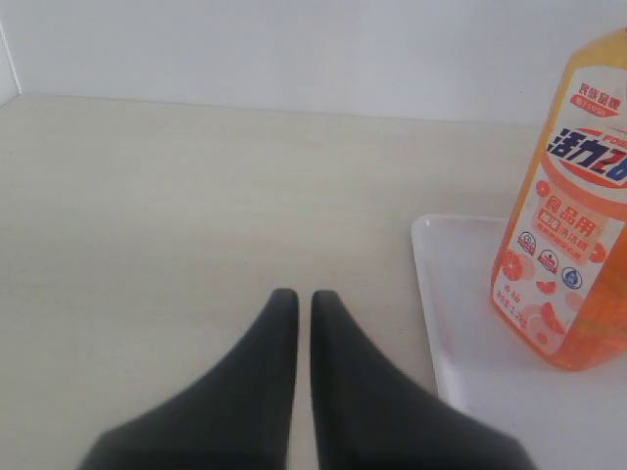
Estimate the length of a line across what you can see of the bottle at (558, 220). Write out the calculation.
Physical span: about 17.4 cm
Endpoints: (558, 85), (558, 366)
Apparent span = 366 - 85 = 281 px
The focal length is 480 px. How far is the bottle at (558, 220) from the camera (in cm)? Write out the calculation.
Depth = focal length * physical span / apparent span = 480 * 17.4 / 281 = 29.7 cm
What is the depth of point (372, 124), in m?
0.670
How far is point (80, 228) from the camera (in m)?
0.448
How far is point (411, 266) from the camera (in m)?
0.414
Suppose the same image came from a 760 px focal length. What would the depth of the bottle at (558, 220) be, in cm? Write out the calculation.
Depth = focal length * physical span / apparent span = 760 * 17.4 / 281 = 47.1 cm
